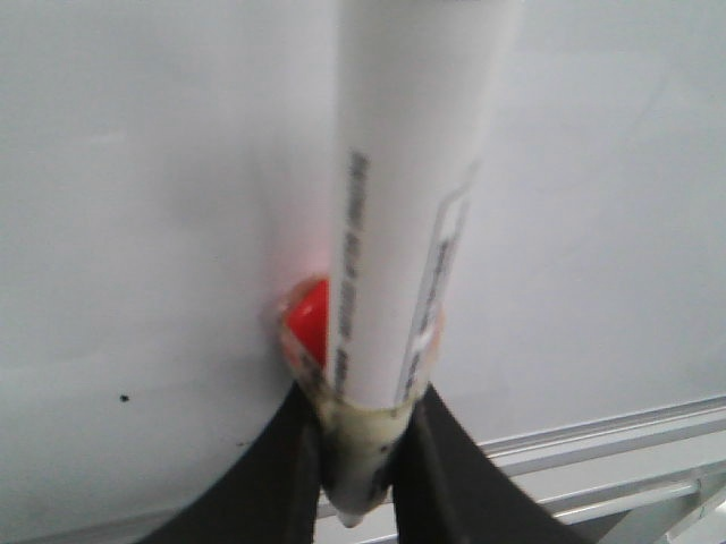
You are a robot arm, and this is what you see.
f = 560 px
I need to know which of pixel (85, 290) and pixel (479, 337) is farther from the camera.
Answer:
Pixel (479, 337) is farther.
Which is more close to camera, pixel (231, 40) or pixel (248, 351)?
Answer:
That's pixel (231, 40).
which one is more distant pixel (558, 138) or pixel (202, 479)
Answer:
Pixel (202, 479) is the more distant one.
